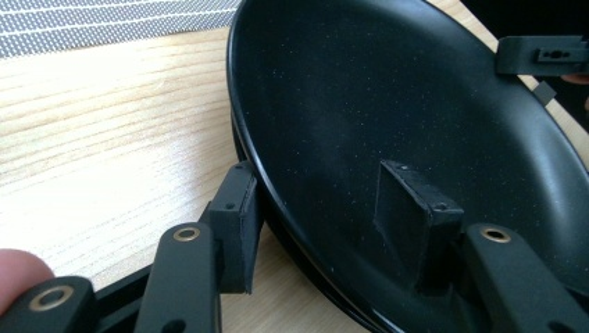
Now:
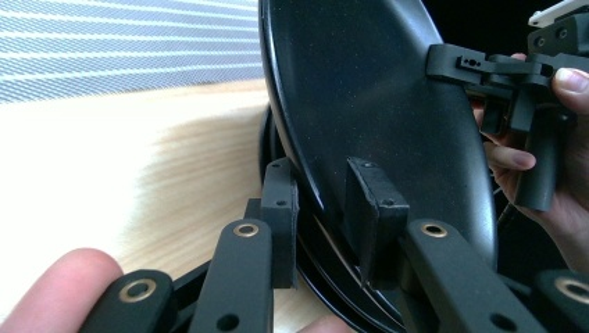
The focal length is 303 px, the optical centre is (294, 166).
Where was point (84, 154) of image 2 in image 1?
[7, 123]
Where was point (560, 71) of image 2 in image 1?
out of view
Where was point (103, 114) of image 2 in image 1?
[38, 76]
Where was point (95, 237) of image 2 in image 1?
[12, 222]
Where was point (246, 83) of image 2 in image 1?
hidden
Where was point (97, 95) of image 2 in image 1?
[33, 54]
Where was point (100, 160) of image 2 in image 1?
[30, 128]
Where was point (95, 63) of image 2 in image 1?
[32, 19]
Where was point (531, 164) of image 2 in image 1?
out of view
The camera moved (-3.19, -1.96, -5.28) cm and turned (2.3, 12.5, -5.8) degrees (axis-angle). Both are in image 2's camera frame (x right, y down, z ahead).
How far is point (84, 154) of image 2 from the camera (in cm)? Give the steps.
Match in image 1: (7, 123)
Lens distortion: small
Without the rotation = (7, 123) rotated by (-2.3, -12.5, 5.8) degrees = (-143, 84)
Disparity in x = -143 - 84 = -227 px
Pixels from centre = -143 - 294 = -437 px
Depth = (focal length · move right - pixels from centre · move ahead) / disparity = (303 · (-3.19) - (-437) · (-5.28)) / (-227) = (-966.57 - 2307.36) / (-227) = -3273.93 / (-227) = 14.4 cm
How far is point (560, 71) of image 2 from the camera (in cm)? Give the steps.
Match in image 1: out of view, so can't triangulate
Depth by eye ≈ 20.9 cm
